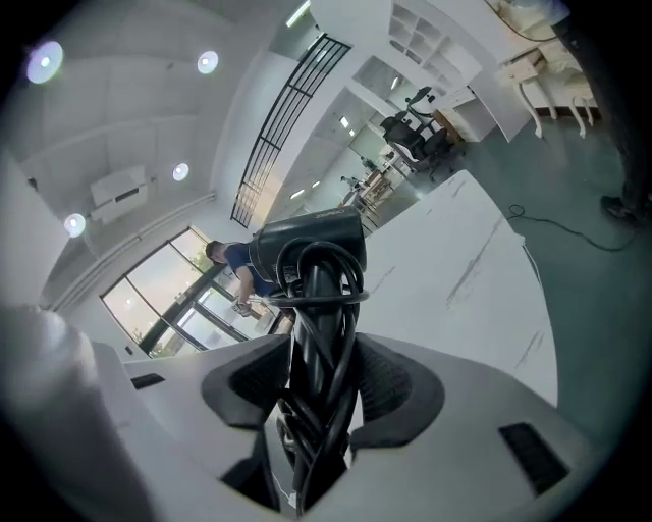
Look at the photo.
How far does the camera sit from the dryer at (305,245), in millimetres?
120

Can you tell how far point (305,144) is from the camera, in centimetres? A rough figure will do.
334

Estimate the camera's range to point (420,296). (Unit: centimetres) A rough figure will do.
24

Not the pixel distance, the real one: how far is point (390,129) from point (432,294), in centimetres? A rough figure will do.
282

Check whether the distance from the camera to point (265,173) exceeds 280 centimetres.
yes

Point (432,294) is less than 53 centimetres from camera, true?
yes

